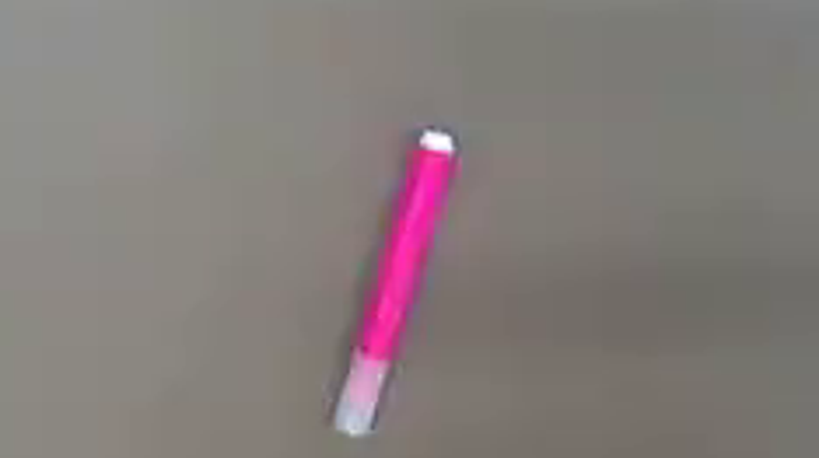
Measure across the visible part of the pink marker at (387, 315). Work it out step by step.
Real size ≈ 13.4 cm
Edge pixels: (351, 436), (442, 131)
Apparent size = √((442 − 351)² + (436 − 131)²) = 318 px
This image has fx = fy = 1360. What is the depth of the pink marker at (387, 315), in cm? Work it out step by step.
Distance from the camera = focal length × real size / apparent size = 1360 × 13.4 / 318 = 57.3 cm
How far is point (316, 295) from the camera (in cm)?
57.3
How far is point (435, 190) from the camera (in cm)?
55.3
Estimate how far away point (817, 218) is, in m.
0.573
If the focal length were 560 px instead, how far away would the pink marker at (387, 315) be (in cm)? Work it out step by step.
Distance from the camera = focal length × real size / apparent size = 560 × 13.4 / 318 = 23.6 cm
